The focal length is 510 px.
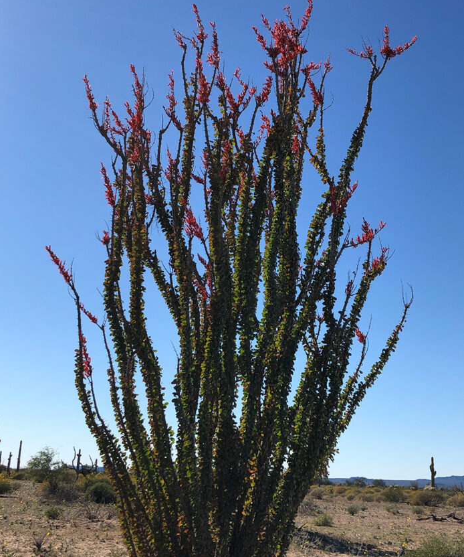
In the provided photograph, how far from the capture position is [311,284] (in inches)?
177

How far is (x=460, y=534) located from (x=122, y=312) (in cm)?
1472

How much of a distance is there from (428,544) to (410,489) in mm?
30319

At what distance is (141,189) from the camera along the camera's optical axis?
4.77m

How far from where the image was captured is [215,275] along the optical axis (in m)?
4.37

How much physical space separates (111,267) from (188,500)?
213 cm

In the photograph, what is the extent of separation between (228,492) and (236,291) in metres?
1.63

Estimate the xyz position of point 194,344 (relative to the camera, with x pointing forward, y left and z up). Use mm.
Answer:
(4516, 336, -585)

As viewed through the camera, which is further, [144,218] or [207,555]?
[144,218]

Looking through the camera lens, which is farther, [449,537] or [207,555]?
[449,537]

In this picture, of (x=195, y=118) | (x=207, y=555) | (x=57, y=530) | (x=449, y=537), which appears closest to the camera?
(x=207, y=555)

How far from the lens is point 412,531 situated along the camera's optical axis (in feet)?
49.7

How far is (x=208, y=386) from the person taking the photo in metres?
4.15

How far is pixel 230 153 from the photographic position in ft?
15.8

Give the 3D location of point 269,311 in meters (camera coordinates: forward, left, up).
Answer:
(4.29, -0.32, -0.28)

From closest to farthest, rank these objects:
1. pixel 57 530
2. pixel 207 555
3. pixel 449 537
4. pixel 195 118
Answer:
pixel 207 555 → pixel 195 118 → pixel 57 530 → pixel 449 537

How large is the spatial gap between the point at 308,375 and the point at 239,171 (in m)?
1.99

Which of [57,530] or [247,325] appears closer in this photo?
[247,325]

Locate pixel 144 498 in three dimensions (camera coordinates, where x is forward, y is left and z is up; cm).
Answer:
(439, 75, -189)

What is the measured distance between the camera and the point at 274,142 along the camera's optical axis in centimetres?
455

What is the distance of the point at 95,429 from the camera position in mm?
4613

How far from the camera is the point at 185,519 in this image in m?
4.06

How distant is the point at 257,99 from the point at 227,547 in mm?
3963
